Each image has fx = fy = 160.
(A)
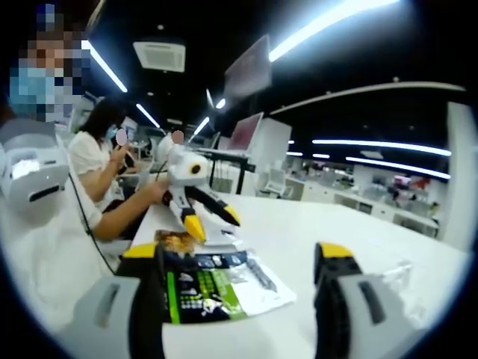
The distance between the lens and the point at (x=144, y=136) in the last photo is 15.5ft.
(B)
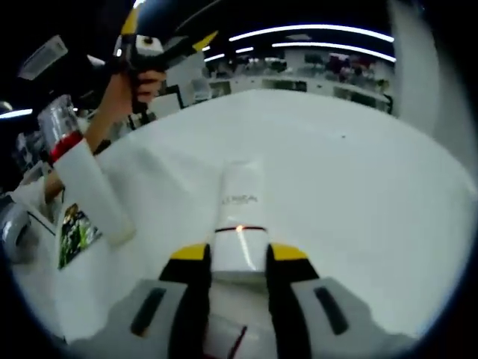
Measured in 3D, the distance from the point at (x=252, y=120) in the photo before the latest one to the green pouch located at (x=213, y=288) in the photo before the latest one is 2.7ft.
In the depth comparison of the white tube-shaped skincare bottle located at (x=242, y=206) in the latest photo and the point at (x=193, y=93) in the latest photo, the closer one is the white tube-shaped skincare bottle located at (x=242, y=206) in the latest photo.
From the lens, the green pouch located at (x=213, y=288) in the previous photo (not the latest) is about 0.5ft away.
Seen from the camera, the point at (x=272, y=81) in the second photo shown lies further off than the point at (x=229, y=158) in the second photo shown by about 6.8ft.
